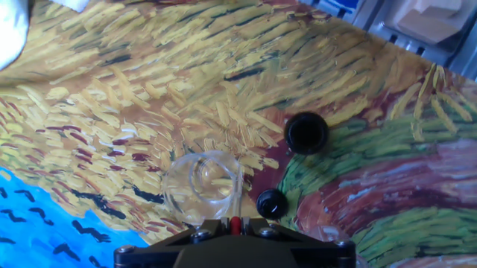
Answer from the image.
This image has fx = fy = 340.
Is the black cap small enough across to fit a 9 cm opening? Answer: Yes.
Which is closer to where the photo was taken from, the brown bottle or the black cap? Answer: brown bottle
